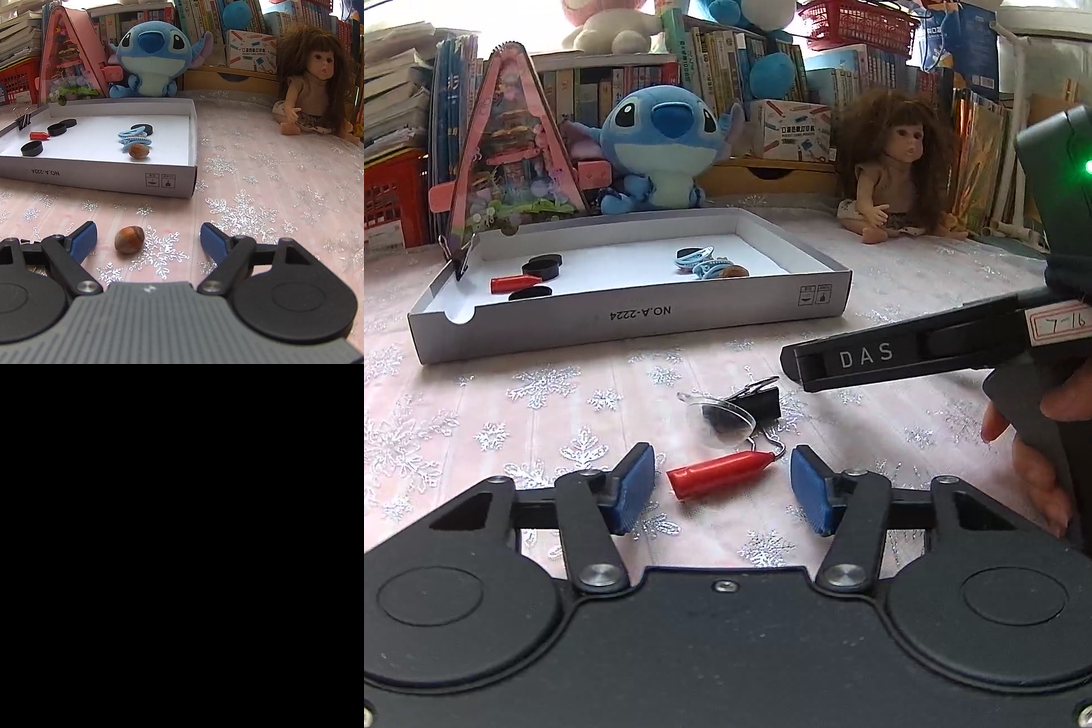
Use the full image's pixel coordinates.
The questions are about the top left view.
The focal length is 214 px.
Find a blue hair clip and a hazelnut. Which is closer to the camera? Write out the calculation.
Blue hair clip: at (133, 133), depth: about 29.1 cm
Hazelnut: at (129, 239), depth: about 14.6 cm
Depths: 14.6 < 29.1
Closer to the camera: hazelnut
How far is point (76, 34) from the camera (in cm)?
33.3
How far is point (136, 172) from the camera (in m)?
0.188
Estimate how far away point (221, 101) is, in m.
0.429
